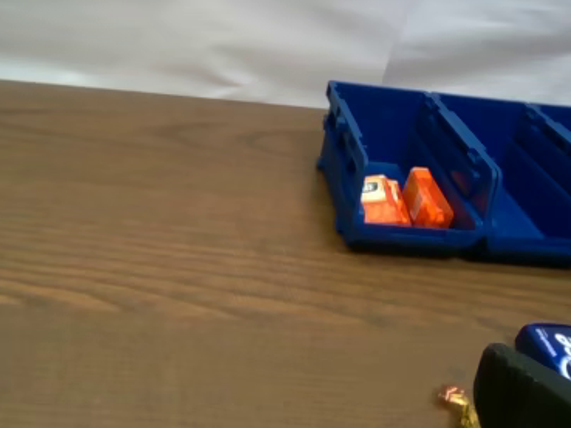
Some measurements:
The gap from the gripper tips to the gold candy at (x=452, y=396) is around 0.242 meters.
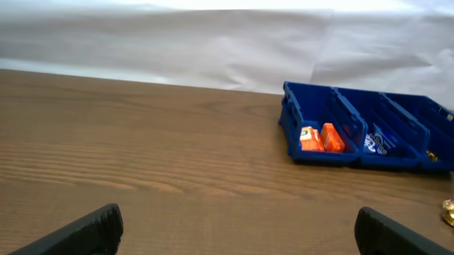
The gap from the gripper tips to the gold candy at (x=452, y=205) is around 0.389 meters.
